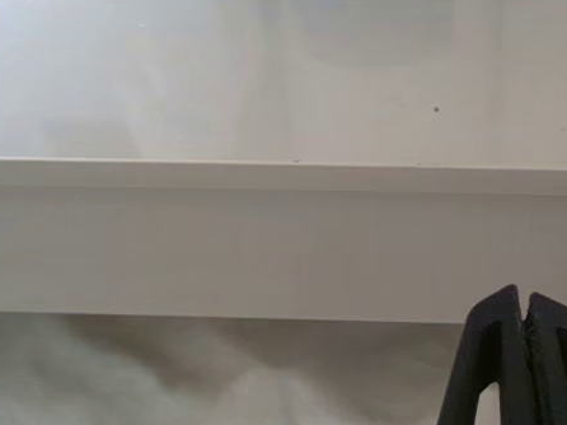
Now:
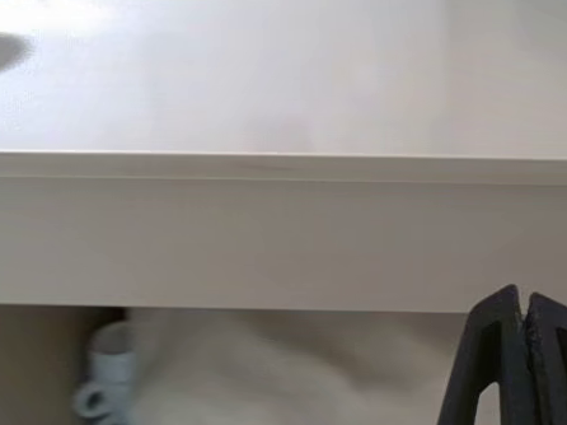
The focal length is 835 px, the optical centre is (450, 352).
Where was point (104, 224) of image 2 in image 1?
out of view
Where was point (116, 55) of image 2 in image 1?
out of view
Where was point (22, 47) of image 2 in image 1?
out of view
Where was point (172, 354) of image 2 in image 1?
out of view
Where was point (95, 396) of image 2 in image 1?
out of view
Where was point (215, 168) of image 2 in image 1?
out of view
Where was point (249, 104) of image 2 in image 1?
out of view
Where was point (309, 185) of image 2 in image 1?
out of view
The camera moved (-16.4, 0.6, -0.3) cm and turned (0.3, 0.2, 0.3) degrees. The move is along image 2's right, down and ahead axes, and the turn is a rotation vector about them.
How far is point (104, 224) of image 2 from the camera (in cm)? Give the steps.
Match in image 1: out of view, so can't triangulate
Depth ≈ 44.2 cm
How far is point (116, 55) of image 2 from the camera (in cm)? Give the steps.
Match in image 1: out of view, so can't triangulate
Depth ≈ 49.7 cm
